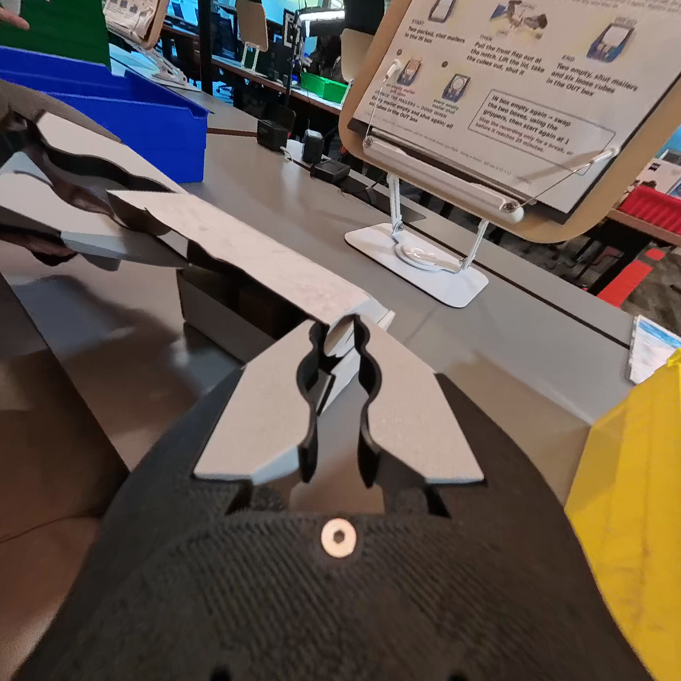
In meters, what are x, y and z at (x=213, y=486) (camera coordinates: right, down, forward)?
(-0.027, 0.032, 0.062)

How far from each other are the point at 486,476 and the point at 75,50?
1.293 meters

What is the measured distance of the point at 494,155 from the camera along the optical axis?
1.008 ft

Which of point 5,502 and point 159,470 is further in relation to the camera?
point 5,502

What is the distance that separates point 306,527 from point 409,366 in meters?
0.060

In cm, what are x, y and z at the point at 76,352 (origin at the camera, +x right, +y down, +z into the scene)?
(-19.7, 0.9, 21.3)

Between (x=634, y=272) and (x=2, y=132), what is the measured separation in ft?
11.334

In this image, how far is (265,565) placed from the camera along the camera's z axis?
46 mm

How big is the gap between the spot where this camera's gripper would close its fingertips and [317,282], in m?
0.020

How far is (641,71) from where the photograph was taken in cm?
25.4

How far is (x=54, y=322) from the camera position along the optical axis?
0.740 ft

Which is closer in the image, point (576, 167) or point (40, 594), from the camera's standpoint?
point (40, 594)

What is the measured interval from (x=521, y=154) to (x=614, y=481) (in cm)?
30.7

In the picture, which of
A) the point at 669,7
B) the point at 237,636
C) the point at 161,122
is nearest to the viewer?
the point at 237,636

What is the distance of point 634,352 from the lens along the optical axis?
0.440 meters

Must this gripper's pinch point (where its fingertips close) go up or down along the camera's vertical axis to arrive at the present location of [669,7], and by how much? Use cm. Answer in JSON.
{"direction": "up", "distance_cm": 27.1}

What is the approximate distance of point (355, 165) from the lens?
2.065 m

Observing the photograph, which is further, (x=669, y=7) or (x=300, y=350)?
(x=669, y=7)

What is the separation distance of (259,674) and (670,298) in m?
5.036

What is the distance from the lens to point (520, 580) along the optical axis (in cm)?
4.5

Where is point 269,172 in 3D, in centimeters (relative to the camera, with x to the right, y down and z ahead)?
(-15.1, -35.8, 61.1)

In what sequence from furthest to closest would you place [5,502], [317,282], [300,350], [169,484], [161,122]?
[161,122]
[5,502]
[317,282]
[300,350]
[169,484]

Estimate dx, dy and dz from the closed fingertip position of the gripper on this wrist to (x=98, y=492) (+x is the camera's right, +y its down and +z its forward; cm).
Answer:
(-19.9, 13.9, 8.1)

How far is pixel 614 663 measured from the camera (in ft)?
0.132

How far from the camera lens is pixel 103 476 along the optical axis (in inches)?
9.52

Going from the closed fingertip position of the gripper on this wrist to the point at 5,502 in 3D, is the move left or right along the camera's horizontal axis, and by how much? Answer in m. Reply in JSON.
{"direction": "left", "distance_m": 0.230}

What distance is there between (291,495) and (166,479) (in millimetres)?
137
